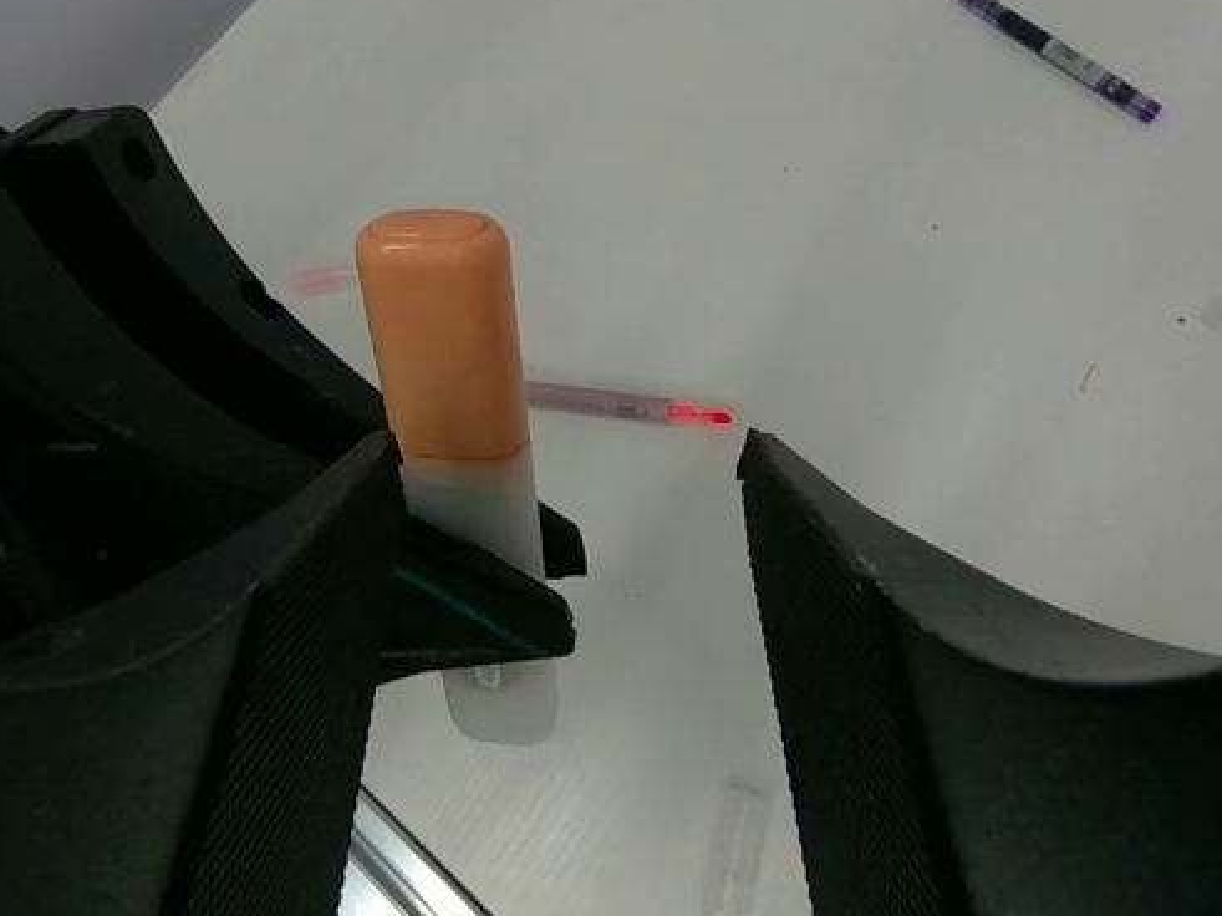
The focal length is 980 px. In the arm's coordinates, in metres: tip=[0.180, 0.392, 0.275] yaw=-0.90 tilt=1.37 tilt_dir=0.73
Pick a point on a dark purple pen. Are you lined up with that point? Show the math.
Dark purple pen: pixel (1058, 53)
Going straight down, the gripper lands at: (744, 689)
Error right in the image ~ 0.171 m
Error up in the image ~ 0.270 m
Image right, in the arm's axes = (cos(yaw), sin(yaw)) = (cos(-0.90), sin(-0.90)) = (0.622, -0.783)
Image up, in the arm's axes = (-sin(yaw), cos(yaw)) = (0.783, 0.622)
Move = error right * image right + error up * image up = 0.171 * (0.622, -0.783) + 0.270 * (0.783, 0.622) = (0.318, 0.034) m
Goal = tip + move = (0.180, 0.392) + (0.318, 0.034) = (0.498, 0.426) m
Distance to move = sqrt(0.318**2 + 0.034**2) = 0.320 m
Lined up (within 0.02 m)? 0.320 >= 0.02, so no
